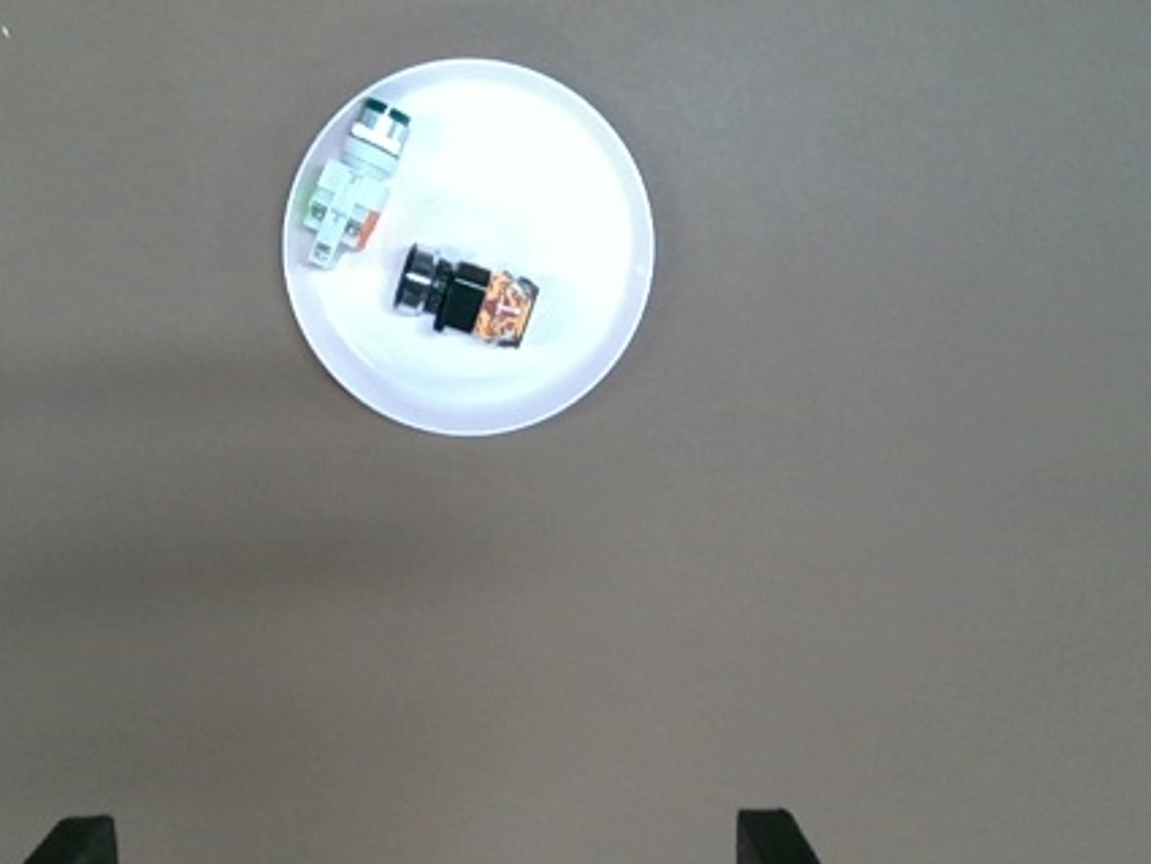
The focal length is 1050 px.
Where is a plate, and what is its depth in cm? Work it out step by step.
Position in the image: (518, 182)
Edges: (468, 60), (468, 434)
Apparent span = 434 - 60 = 374 px
Actual span ≈ 18.4 cm
Depth = focal length × actual span / apparent span = 1050 × 18.4 / 374 = 51.7 cm
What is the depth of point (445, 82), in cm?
51.1
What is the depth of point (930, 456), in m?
0.564
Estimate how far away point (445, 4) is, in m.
0.513
